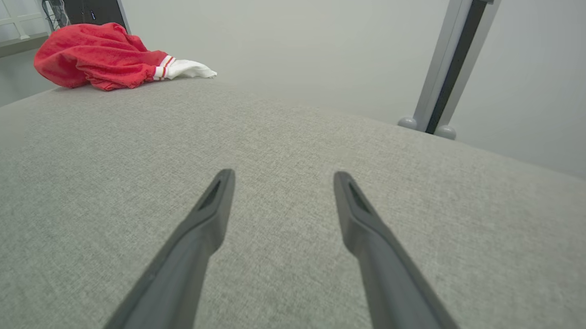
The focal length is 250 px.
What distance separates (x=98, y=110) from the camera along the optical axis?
303 millimetres

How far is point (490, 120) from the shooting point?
0.480m

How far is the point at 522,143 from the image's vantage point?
46.8 centimetres

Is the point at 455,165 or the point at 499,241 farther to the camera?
the point at 455,165

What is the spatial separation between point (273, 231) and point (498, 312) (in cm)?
12.6

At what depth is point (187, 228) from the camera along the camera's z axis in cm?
7.6

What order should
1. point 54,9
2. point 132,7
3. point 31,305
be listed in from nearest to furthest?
1. point 31,305
2. point 132,7
3. point 54,9

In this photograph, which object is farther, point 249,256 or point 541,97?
point 541,97

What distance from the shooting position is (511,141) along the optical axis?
47.6 cm

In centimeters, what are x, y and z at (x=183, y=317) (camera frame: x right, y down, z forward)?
(-2.7, 3.8, 6.0)

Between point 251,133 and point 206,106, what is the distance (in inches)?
3.81

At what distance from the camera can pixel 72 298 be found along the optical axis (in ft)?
0.414

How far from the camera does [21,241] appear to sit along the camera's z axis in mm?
152

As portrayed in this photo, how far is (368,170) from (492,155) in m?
0.144

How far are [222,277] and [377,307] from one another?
0.310 ft

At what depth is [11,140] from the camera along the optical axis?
24.8 cm

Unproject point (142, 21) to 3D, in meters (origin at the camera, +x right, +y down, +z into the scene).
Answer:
(-0.510, -0.485, 0.827)

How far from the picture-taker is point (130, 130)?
261 millimetres

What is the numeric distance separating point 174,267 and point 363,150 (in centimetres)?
20.7

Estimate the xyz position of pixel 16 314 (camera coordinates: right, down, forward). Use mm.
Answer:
(-145, 79, 119)

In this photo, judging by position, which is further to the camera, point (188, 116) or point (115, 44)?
point (115, 44)

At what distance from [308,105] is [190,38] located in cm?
61.1

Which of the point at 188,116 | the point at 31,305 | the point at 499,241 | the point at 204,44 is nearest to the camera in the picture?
the point at 31,305
